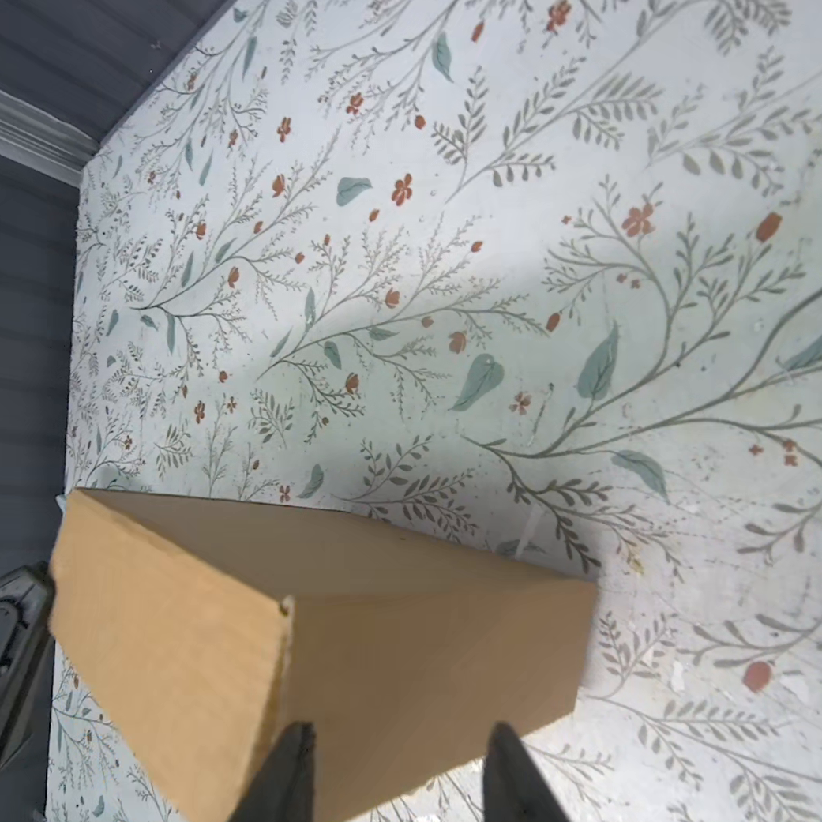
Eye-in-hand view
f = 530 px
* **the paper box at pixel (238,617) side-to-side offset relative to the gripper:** 0.037 m to the left
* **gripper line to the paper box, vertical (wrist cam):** 0.005 m up
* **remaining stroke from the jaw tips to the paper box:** 0.027 m
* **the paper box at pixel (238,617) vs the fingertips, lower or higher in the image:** higher
